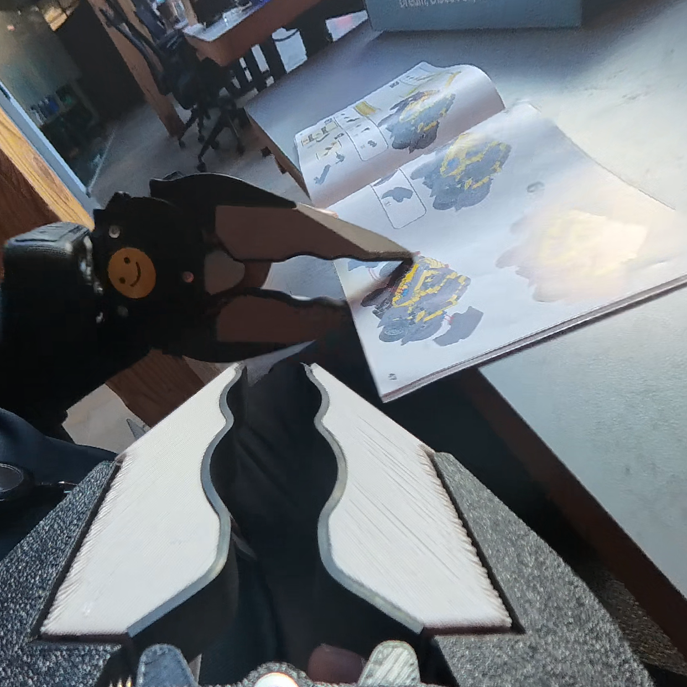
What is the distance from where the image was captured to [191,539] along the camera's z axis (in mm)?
69

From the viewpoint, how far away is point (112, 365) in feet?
1.033

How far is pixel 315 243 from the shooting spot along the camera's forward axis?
230 millimetres

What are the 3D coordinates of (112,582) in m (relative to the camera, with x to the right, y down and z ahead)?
(-0.036, 0.037, 0.059)

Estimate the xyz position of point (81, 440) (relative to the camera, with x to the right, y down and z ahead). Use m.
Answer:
(-1.038, 0.382, 1.573)

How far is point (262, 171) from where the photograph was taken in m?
2.790

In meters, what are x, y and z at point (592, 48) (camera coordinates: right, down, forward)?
(0.146, -0.174, 0.336)

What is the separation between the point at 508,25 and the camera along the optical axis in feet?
1.391

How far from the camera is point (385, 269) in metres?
0.249

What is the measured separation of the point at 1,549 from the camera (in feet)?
0.511

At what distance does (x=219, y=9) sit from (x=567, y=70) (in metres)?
0.901

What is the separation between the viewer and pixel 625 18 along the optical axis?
13.64 inches

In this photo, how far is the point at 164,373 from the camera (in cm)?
97.5

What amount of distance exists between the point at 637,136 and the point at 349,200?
15.0 centimetres
